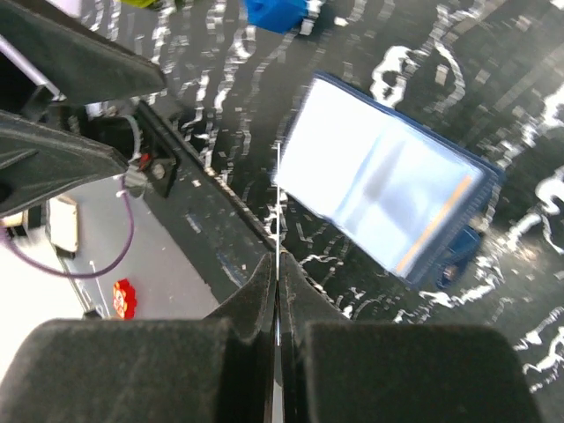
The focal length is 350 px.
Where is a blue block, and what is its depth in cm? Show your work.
Location: (278, 17)
Edges: (248, 16), (305, 16)
Span in the image = 305 − 248 = 57 px
Actual span ≈ 4.8 cm
Distance = focal length × actual span / span in the image = 350 × 4.8 / 57 = 29.5 cm
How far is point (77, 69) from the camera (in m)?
0.183
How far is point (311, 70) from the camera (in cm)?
28.9
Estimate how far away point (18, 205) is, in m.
0.169
